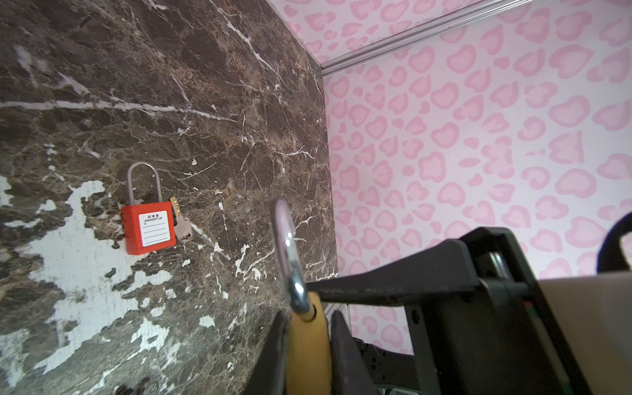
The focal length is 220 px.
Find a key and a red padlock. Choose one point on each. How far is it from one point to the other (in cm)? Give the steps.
Key: at (179, 222), depth: about 26.6 cm
Red padlock: at (150, 227), depth: about 22.2 cm
Difference across the image: about 0.4 cm
Depth difference = 26.6 - 22.2 = 4.4 cm
Total distance = sqrt(difference across the image^2 + depth difference^2) = sqrt(0.4^2 + 4.4^2) = 4.4 cm
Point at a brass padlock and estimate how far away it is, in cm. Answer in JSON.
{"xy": [309, 352], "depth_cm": 7.2}
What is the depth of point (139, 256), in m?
0.229
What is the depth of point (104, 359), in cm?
19.8
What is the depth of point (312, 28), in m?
0.622
